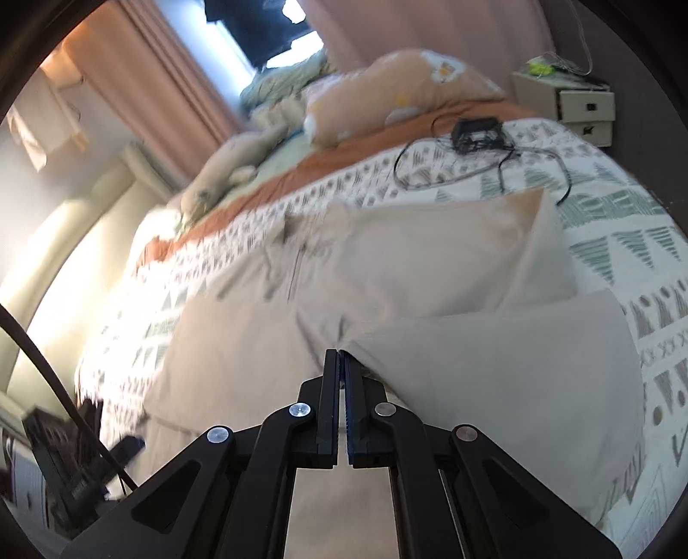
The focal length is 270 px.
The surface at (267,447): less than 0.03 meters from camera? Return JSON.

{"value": false}

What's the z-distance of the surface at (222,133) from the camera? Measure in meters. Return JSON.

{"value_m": 1.113}

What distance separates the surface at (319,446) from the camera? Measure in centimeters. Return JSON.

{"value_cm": 6.7}

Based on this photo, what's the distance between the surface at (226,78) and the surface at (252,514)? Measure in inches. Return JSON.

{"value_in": 63.5}

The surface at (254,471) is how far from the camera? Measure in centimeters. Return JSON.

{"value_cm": 5.2}

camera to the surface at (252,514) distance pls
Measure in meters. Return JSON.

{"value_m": 0.039}

